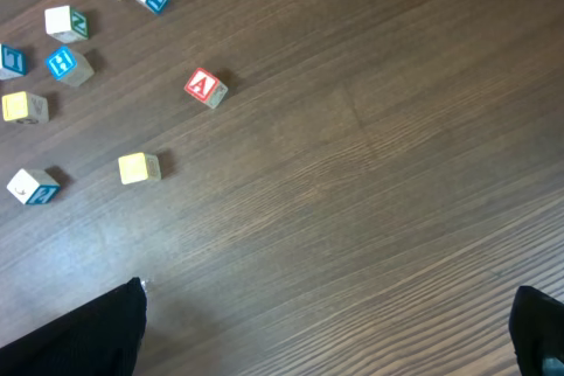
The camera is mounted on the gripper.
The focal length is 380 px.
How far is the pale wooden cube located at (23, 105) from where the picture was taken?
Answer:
16.9 inches
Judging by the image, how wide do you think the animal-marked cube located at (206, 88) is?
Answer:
1.6 inches
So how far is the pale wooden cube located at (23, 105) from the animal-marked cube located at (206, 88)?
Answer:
8.5 inches
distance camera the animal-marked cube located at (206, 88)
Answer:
16.3 inches
